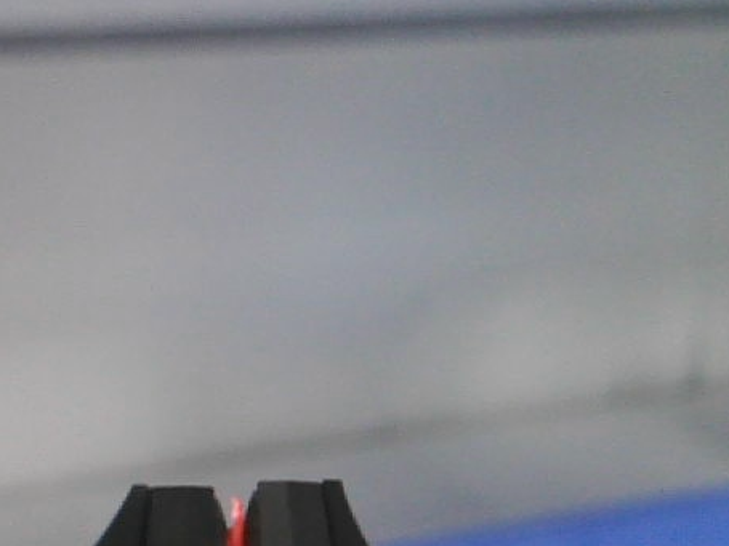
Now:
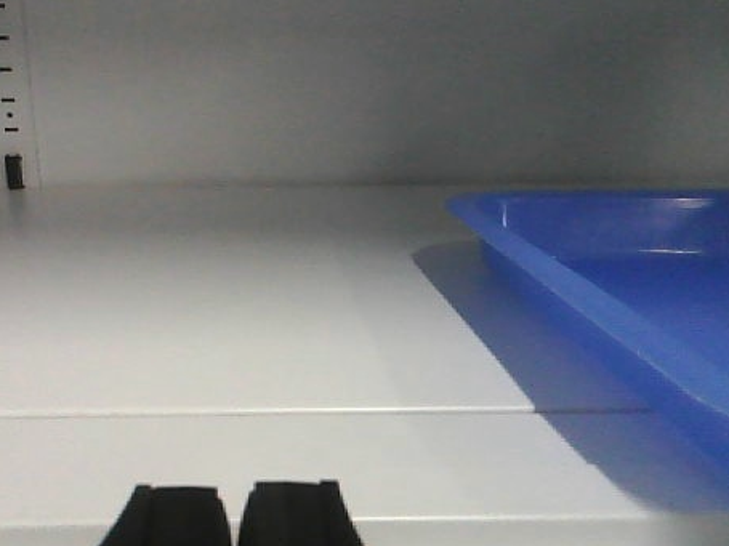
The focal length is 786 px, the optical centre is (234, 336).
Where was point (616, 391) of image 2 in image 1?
out of view
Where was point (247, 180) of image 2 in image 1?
[52, 474]
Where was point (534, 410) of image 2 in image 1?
out of view
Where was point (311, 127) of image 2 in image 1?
[114, 412]
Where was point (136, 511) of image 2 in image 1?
on the gripper
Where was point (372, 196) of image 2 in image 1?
hidden
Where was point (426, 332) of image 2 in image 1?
out of view
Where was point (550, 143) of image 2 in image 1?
[355, 396]
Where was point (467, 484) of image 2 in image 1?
out of view
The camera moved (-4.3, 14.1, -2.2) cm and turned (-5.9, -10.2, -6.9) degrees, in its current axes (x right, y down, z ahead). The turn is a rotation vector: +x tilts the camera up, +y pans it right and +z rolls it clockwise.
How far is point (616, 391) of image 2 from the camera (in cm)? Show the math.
Match in image 1: out of view, so can't triangulate
Estimated depth ≈ 24.7 cm
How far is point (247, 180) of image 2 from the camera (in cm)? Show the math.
Match in image 1: (52, 474)
Lens distortion: small
With the camera's turn undone = (52, 474) rotated by (5.9, 10.2, 6.9) degrees = (186, 376)
Parallax in y = 376 - 180 = 196 px
Pixels from centre = 376 - 336 = 40 px
Depth = (focal length × move down - pixels from centre × move ahead) / parallax = (786 × 14.1 - 40 × (-2.2)) / 196 = (11082.6 - (-88)) / 196 = 11170.6 / 196 = 57.0 cm
